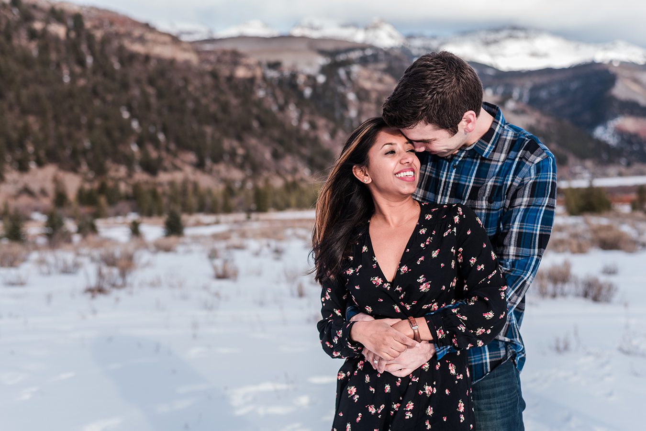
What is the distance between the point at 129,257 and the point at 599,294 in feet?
26.9

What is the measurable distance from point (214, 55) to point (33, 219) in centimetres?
4338

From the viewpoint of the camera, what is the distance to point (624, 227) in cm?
1612

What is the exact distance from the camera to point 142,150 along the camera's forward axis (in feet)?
129

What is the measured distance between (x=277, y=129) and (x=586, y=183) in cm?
3524

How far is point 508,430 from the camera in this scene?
1958mm

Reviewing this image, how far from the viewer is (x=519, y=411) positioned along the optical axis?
202 cm

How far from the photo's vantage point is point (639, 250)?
11352 millimetres

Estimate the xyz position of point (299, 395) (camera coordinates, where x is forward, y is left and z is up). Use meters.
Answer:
(4.28, 0.20, -1.53)

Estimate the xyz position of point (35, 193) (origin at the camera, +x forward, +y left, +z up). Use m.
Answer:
(29.72, 16.97, 1.27)

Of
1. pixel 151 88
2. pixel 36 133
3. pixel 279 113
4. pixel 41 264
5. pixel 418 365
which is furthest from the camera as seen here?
pixel 279 113

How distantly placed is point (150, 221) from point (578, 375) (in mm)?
21623

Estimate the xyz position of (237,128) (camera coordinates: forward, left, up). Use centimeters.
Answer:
(4981, 845, 857)

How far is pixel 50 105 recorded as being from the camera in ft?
119

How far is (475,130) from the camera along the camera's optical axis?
2.07 m

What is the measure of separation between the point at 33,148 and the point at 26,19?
18185mm

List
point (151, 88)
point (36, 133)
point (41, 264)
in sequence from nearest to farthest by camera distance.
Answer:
point (41, 264) < point (36, 133) < point (151, 88)

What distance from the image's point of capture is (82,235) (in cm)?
1595

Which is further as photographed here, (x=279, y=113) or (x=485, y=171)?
(x=279, y=113)

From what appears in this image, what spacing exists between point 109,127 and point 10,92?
6647 millimetres

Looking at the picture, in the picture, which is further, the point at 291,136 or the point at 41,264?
the point at 291,136

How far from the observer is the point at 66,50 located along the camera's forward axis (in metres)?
43.2

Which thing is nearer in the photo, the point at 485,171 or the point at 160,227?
the point at 485,171
